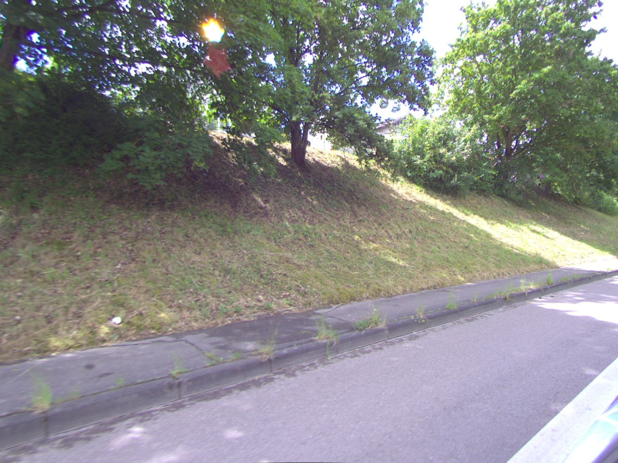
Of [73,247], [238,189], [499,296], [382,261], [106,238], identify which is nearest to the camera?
[73,247]

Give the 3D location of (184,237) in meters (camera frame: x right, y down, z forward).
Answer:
(-2.49, 0.11, 7.59)

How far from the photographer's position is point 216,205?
963 cm

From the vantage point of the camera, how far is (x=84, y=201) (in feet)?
24.6

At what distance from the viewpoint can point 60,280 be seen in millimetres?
5123

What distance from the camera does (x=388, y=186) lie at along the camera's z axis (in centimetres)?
1770

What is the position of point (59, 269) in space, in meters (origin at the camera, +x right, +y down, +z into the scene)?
(-3.51, 0.52, 5.36)

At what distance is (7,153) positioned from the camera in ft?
25.7

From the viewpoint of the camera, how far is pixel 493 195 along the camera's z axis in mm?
24579

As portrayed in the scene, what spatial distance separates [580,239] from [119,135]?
74.4 ft

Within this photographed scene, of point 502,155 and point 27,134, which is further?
point 502,155

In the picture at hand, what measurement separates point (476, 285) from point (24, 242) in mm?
9219

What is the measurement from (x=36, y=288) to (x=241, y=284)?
9.49 ft

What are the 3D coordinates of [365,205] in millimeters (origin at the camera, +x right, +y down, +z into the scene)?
(2050, -893, 13935)

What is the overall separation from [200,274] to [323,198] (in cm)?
750

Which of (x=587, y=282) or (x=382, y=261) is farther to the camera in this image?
(x=587, y=282)

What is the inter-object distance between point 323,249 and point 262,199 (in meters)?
2.81

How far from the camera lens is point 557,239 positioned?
62.8 ft

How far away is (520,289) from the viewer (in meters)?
8.78

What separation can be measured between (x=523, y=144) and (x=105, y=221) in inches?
1361

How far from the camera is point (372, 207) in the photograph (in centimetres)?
1416

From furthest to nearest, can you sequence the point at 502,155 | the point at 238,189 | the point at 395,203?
the point at 502,155 > the point at 395,203 > the point at 238,189

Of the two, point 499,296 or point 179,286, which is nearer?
point 179,286
